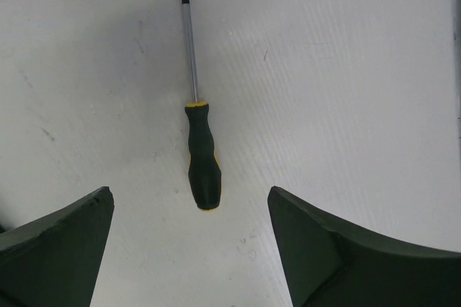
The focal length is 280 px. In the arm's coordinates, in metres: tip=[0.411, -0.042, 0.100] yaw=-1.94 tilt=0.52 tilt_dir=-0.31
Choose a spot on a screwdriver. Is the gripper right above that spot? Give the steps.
Screwdriver: pixel (204, 173)
Going straight down, the gripper lands at: (195, 156)
Error right in the image ≈ 0.006 m
Error up in the image ≈ -0.014 m
Image right, in the arm's axes = (cos(yaw), sin(yaw)) = (cos(-1.94), sin(-1.94)) = (-0.361, -0.933)
Image up, in the arm's axes = (-sin(yaw), cos(yaw)) = (0.933, -0.361)
Move = error right * image right + error up * image up = 0.006 * (-0.361, -0.933) + (-0.014) * (0.933, -0.361) = (-0.015, -0.001) m
Goal = tip + move = (0.411, -0.042) + (-0.015, -0.001) = (0.396, -0.043) m
Distance to move = sqrt((-0.015)^2 + (-0.001)^2) = 0.015 m
Lined up (within 0.02 m)? 0.015 < 0.02, so yes
